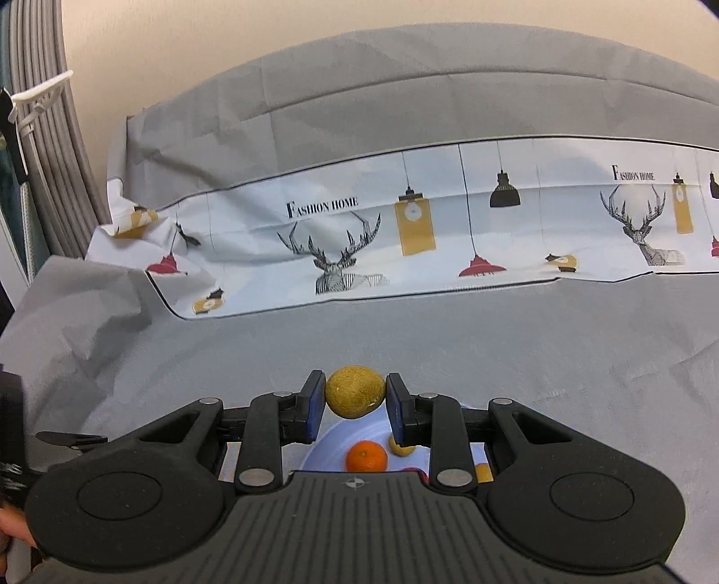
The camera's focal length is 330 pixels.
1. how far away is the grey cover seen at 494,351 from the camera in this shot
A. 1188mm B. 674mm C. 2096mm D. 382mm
D.
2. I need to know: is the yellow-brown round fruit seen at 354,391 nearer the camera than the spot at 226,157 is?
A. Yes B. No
A.
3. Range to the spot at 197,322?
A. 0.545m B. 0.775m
A.
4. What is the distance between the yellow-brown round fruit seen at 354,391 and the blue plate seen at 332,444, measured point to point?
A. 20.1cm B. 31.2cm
A.
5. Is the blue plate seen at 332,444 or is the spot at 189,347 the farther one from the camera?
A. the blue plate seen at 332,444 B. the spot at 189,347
B.
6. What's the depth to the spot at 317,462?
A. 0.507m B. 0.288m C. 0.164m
B.
